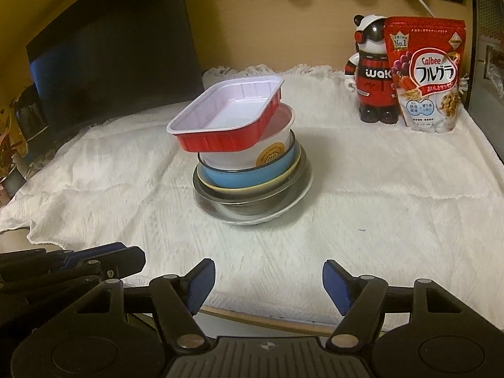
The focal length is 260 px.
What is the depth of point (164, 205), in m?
0.448
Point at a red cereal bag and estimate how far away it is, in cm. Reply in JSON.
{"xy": [425, 48], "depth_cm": 39.0}
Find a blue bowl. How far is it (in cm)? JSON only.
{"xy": [251, 176], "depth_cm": 32.7}
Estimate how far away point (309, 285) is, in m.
0.299
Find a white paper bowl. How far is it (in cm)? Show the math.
Pixel: (275, 141)
Opposite edges: (216, 168), (294, 121)
Apparent size = √((294 − 216)² + (168 − 121)²) = 91 px
Real size ≈ 11.6 cm
Depth = focal length × real size ÷ apparent size = 260 × 11.6 ÷ 91 = 33.1 cm
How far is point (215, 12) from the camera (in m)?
0.535
